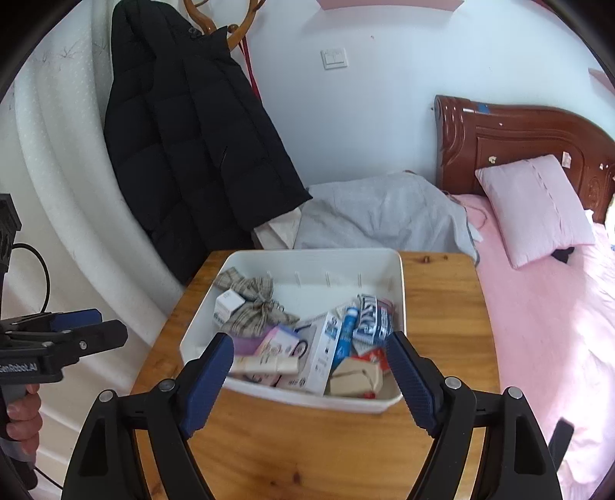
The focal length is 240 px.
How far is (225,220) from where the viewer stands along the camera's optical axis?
58.8cm

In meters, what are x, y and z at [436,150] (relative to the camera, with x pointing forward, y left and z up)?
(0.736, -0.477, 0.462)

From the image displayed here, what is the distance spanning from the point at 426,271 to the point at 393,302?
0.412 feet

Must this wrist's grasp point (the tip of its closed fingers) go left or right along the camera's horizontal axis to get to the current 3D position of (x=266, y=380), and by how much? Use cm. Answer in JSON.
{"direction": "left", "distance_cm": 6.1}

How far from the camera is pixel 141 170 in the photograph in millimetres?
405

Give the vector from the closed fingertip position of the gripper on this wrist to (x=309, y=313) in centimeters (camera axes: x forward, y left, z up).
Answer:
(29.6, 0.7, -4.3)

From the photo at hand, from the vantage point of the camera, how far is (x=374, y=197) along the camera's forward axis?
2.255 feet

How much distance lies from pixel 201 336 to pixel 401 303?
0.317 m

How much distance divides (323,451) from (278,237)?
515 millimetres

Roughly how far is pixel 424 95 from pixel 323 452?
1018 millimetres

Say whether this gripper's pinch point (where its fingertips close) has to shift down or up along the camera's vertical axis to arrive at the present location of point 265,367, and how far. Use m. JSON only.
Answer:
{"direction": "down", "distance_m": 0.089}

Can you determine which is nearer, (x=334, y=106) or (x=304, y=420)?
(x=304, y=420)

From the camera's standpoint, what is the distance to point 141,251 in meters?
0.448

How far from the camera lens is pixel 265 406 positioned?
0.314 meters

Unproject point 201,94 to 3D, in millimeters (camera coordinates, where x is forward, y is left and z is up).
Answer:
(391, 257, 406)

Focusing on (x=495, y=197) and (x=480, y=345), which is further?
(x=495, y=197)

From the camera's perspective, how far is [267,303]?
38.4cm

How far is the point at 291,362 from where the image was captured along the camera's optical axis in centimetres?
28.3

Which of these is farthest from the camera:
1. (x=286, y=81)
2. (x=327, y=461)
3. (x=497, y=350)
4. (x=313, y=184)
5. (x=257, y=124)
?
(x=313, y=184)

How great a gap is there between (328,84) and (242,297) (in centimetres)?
81.9

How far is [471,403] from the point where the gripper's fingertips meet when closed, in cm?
9.0

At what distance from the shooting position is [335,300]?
432 millimetres

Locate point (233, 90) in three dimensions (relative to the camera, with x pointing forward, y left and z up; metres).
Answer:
(0.409, 0.182, 0.417)

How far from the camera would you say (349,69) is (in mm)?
621

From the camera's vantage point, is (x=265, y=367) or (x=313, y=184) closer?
(x=265, y=367)

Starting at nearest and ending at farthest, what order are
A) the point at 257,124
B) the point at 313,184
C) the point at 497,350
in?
the point at 497,350 → the point at 257,124 → the point at 313,184

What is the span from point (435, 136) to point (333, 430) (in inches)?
37.30
